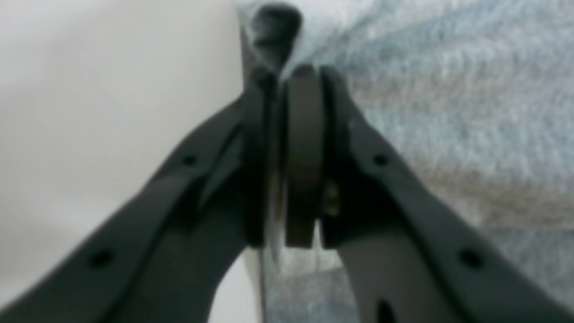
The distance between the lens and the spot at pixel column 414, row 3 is 14.0 cm.
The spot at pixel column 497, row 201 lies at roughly 15.1 cm from the camera.
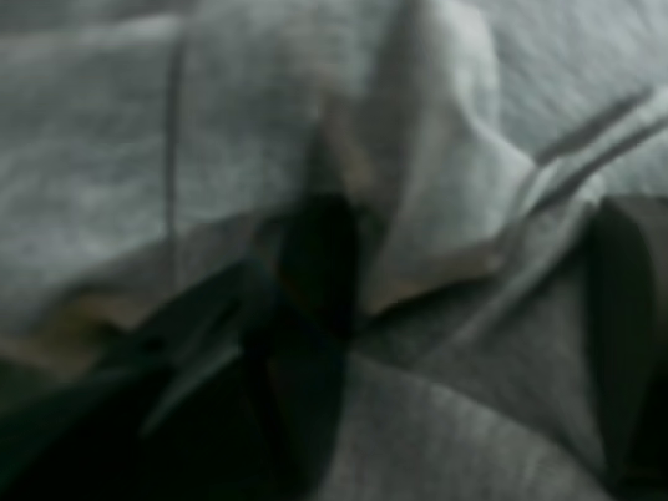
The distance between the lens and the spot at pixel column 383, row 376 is 10.7 cm.
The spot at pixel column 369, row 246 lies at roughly 10.6 cm from the camera.
